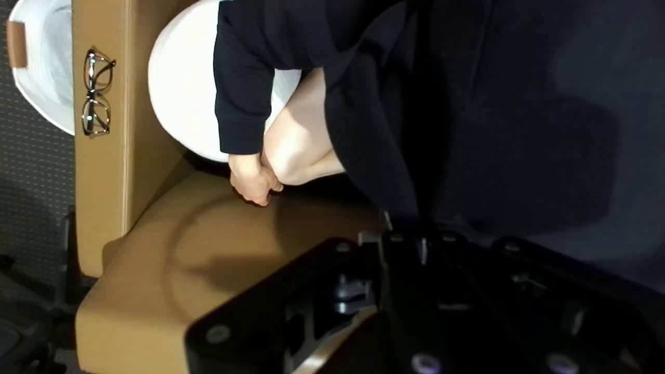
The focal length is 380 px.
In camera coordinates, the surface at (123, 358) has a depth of 24.4 inches.
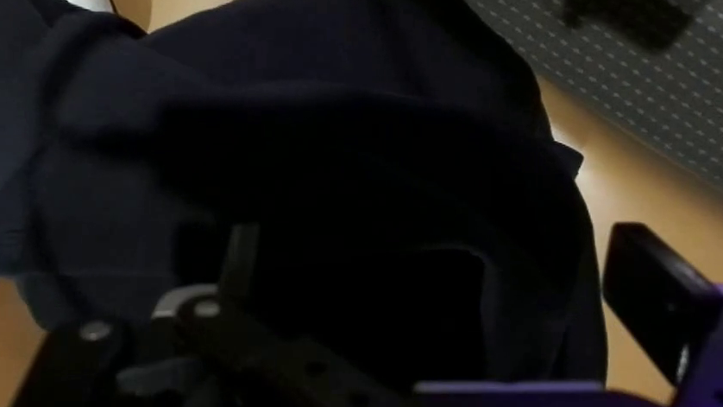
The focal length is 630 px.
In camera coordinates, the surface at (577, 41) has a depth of 47.6 inches.
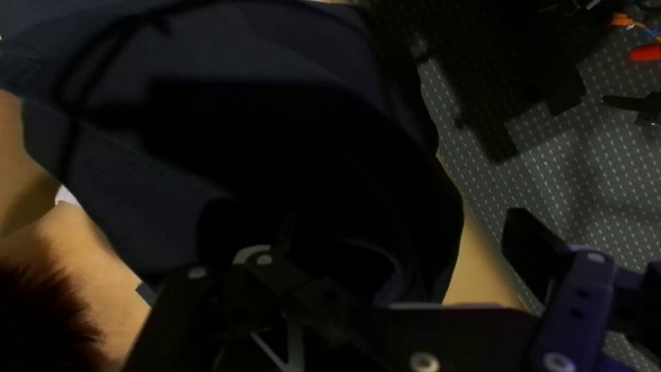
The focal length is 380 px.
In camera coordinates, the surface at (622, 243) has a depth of 46.6 inches.
